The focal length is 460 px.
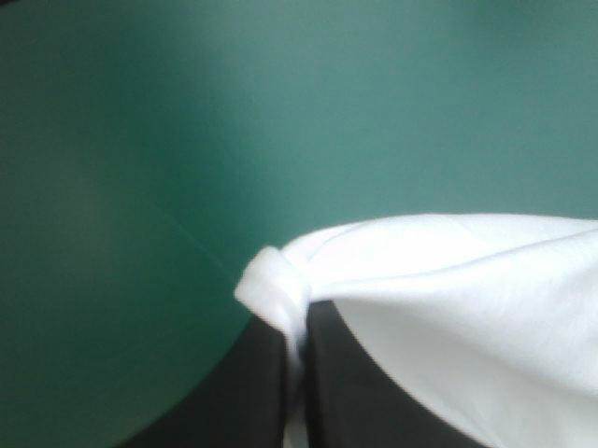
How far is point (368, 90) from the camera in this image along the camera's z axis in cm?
33.8

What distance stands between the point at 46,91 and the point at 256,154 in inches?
7.22

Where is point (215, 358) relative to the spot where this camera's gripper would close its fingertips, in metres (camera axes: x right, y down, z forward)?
(-0.052, 0.067, 0.168)

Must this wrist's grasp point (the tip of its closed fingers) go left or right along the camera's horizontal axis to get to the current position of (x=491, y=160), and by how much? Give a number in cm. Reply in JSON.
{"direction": "right", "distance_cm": 12.9}

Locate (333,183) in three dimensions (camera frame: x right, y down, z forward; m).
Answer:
(0.026, -0.012, 0.317)

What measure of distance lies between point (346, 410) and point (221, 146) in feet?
0.937

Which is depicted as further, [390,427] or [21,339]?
[21,339]

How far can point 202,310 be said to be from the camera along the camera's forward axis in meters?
0.299

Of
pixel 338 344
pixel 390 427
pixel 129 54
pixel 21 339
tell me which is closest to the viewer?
pixel 390 427

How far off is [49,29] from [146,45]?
3.52 inches

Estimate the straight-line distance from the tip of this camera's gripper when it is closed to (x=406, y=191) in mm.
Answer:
206

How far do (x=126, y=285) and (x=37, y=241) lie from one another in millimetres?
76

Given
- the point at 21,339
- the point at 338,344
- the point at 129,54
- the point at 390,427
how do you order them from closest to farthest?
the point at 390,427 → the point at 338,344 → the point at 21,339 → the point at 129,54

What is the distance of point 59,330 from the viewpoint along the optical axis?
30.5 cm

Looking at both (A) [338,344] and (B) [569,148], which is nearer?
(A) [338,344]

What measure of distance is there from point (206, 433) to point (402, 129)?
289mm

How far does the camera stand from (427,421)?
0.211ft

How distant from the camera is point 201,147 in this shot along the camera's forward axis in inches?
13.34

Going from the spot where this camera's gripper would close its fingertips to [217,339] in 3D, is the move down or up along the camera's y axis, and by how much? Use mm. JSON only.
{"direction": "down", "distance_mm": 56}

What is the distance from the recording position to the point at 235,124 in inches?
13.45

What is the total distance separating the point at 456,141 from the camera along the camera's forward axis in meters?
0.317

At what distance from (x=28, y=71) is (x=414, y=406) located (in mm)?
413

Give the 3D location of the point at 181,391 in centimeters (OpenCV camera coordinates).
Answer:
(-7.0, 11.7, 28.4)

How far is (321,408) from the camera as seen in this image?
0.230 feet

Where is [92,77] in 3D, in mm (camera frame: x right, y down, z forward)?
(-162, -99, 371)

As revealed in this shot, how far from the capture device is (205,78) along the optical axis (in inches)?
14.10
